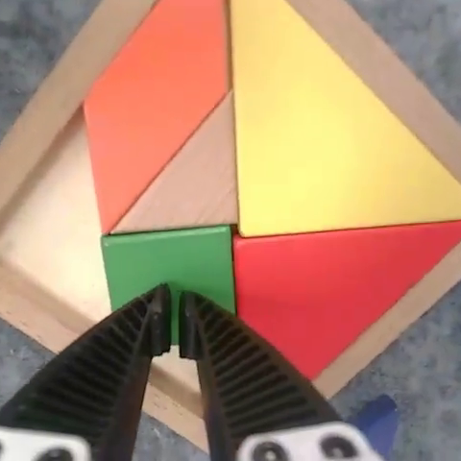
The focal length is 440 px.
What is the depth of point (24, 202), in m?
0.116
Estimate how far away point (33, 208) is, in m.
0.117
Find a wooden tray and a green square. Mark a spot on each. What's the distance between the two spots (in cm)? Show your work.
Wooden tray: pixel (8, 206), depth: about 11.4 cm
Green square: pixel (181, 264), depth: about 11.7 cm
Gap in the image plane: about 4.8 cm
Depth gap = 11.7 - 11.4 = 0.3 cm
Total distance = sqrt(gap in the image plane^2 + depth gap^2) = sqrt(4.8^2 + 0.3^2) = 4.8 cm
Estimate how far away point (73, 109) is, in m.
0.109
